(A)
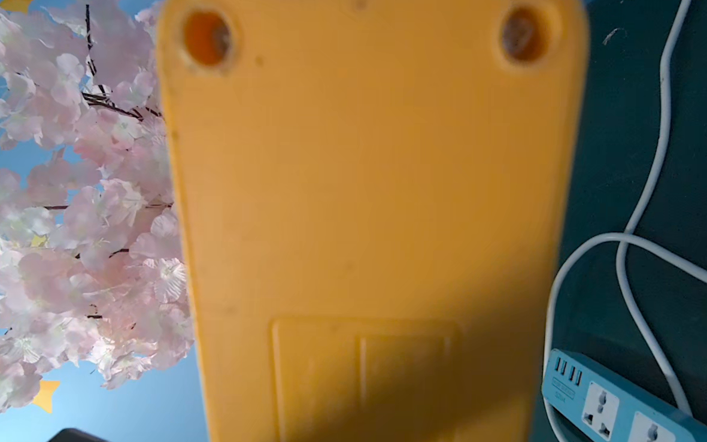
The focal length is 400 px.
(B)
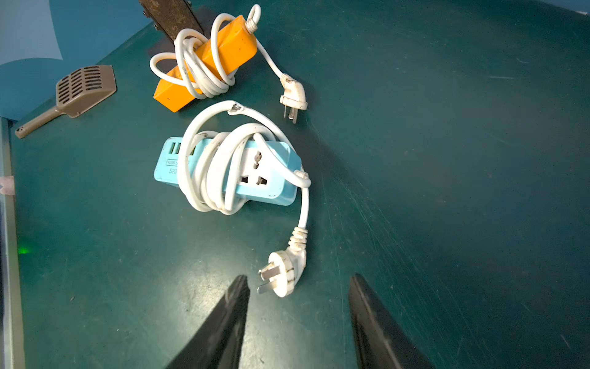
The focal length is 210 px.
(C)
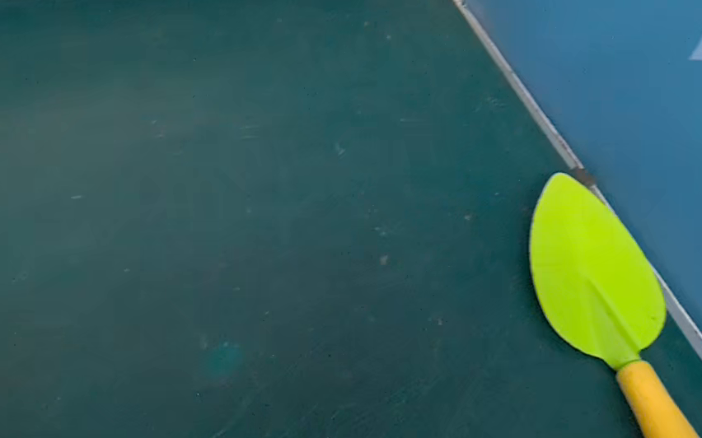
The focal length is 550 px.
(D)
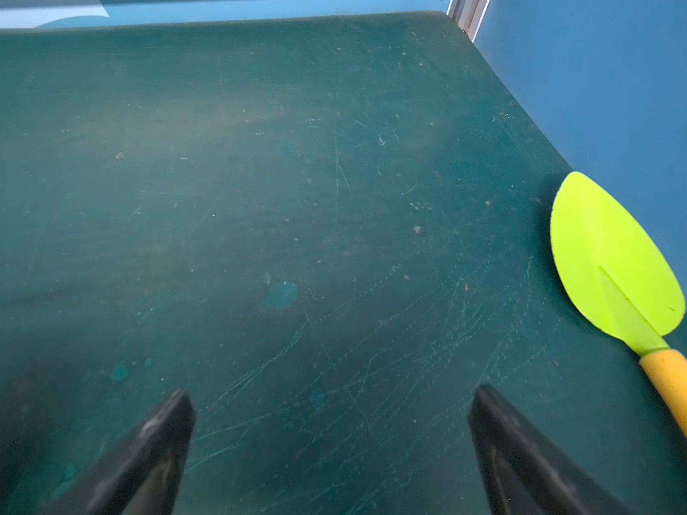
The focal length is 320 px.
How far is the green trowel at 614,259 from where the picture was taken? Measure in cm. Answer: 22.1 cm
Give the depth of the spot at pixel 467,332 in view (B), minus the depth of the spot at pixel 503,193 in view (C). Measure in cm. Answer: -19.0 cm
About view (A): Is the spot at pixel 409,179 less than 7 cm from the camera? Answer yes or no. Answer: yes
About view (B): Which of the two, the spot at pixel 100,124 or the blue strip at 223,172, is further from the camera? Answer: the spot at pixel 100,124
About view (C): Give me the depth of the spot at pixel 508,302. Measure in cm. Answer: 30.5 cm
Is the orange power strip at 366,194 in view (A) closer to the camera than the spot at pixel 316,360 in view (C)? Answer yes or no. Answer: yes
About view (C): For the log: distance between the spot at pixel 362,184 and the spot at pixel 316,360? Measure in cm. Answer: 11.5 cm
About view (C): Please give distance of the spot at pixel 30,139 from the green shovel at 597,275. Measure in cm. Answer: 34.9 cm
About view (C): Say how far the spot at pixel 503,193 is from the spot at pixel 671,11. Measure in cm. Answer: 13.9 cm
